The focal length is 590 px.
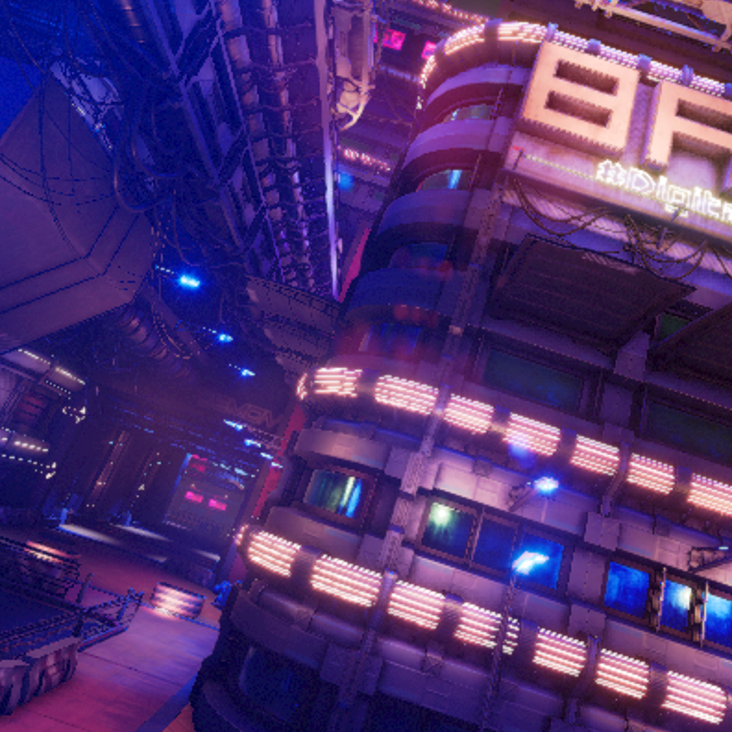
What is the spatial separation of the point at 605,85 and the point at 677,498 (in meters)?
12.9

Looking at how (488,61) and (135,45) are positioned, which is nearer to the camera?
(135,45)

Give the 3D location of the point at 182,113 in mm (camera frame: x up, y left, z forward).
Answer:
(7256, 5188, 16660)

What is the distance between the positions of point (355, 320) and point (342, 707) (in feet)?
35.0

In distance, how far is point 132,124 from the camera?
14839 millimetres

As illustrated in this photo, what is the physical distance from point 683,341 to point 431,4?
57.7 meters

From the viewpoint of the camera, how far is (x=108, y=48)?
14680 mm

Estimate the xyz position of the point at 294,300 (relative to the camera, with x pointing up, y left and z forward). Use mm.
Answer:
(2557, 2558, 22290)

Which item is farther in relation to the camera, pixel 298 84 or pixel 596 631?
pixel 298 84

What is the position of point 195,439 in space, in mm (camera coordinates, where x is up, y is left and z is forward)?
(-5098, 12434, 46415)

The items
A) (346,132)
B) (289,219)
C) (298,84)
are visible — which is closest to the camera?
(298,84)

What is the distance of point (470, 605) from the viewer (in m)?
14.6

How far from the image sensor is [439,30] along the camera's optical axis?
59.0 metres

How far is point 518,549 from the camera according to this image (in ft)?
51.6

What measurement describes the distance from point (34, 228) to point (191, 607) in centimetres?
1807

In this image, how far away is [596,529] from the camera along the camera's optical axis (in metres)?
15.6

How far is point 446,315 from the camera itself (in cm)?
1686

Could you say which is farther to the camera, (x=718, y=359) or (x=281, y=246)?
(x=281, y=246)

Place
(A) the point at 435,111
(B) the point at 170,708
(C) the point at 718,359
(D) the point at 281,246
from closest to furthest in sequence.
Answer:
1. (C) the point at 718,359
2. (B) the point at 170,708
3. (A) the point at 435,111
4. (D) the point at 281,246

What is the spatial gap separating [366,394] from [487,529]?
4876mm

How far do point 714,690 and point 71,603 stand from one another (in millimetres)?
21631

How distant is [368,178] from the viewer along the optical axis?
53.4 m

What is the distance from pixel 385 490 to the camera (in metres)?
16.2
